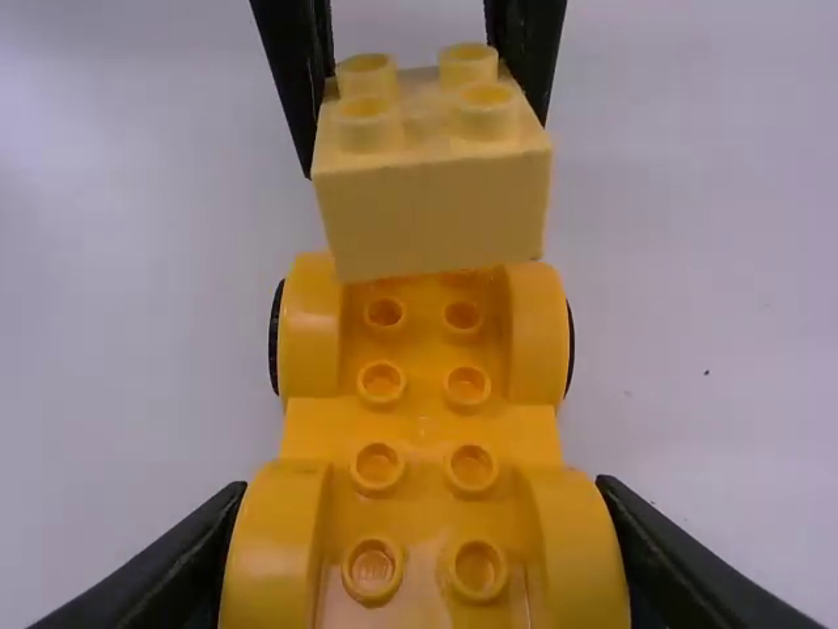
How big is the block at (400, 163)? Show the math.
Physical size ≈ 3.3 cm
Edge pixels: (311, 174), (551, 146)
Apparent size = √((551 - 311)² + (174 - 146)²) = 242 px
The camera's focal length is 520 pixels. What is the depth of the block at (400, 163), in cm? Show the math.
Distance = focal length × physical size / apparent size = 520 × 3.3 / 242 = 7.1 cm
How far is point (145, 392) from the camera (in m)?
0.119
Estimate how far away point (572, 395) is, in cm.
12.4
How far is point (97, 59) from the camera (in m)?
0.213
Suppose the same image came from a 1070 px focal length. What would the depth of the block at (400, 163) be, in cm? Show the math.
Distance = focal length × physical size / apparent size = 1070 × 3.3 / 242 = 14.6 cm
